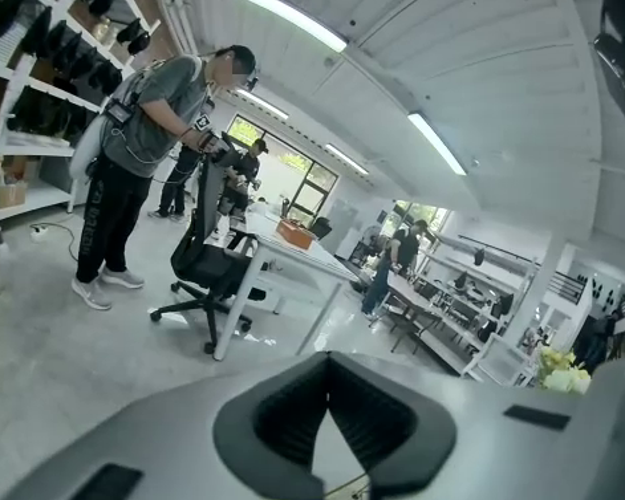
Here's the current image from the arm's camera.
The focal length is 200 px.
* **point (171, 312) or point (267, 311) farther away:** point (267, 311)
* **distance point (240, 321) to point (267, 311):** 0.37 meters
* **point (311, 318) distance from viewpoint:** 2.07 meters
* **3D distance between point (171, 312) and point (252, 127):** 4.75 meters
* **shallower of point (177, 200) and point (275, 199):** point (177, 200)
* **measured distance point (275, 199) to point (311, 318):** 3.63 meters
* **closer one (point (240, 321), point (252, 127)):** point (240, 321)
